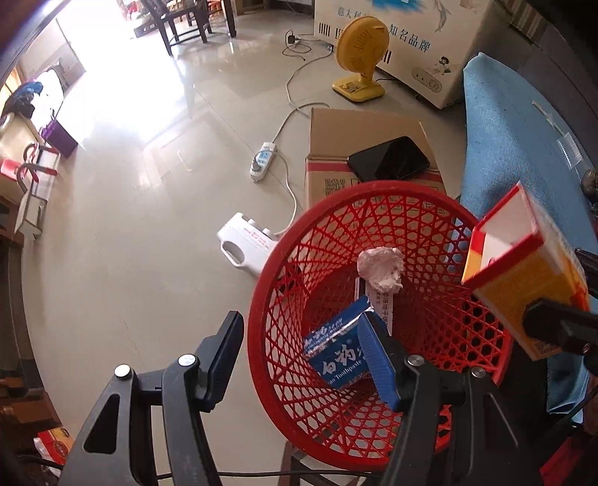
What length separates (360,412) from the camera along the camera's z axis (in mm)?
189

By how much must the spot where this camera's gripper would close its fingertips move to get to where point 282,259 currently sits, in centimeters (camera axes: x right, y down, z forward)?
(-1.0, -3.3, 2.3)

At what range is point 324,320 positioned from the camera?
0.251 meters

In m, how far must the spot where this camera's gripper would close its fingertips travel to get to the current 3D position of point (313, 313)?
0.128

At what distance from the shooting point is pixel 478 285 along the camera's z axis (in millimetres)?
78

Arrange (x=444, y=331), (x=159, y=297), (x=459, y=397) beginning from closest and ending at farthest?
(x=459, y=397) → (x=444, y=331) → (x=159, y=297)

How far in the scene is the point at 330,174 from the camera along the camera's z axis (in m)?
0.313

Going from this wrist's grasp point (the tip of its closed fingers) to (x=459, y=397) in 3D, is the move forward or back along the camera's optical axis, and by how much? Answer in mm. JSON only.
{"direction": "back", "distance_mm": 75}

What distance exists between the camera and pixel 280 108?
88.6cm

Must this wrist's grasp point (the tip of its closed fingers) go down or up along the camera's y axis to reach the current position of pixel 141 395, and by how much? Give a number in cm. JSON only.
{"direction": "down", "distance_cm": 2.1}

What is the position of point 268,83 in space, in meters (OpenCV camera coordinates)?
(-0.158, -0.923, 0.951)

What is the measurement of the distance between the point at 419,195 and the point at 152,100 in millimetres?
1642

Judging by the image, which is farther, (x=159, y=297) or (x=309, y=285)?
(x=159, y=297)

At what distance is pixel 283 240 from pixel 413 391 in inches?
4.91

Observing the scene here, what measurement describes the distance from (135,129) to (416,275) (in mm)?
1486

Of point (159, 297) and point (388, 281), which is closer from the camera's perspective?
point (388, 281)

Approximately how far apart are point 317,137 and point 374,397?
0.371 m

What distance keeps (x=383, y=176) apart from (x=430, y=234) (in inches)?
5.67

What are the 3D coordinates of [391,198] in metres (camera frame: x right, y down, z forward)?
(0.081, -0.051, 0.184)

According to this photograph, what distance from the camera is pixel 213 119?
889 millimetres

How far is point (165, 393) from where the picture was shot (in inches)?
2.38

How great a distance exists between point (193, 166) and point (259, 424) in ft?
3.176

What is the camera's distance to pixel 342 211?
0.186 m

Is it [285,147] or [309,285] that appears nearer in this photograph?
[309,285]

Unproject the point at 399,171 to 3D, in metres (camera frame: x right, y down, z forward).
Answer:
(0.154, -0.131, 0.308)

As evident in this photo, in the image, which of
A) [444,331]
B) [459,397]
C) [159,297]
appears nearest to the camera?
[459,397]

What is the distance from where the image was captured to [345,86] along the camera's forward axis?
0.867 metres
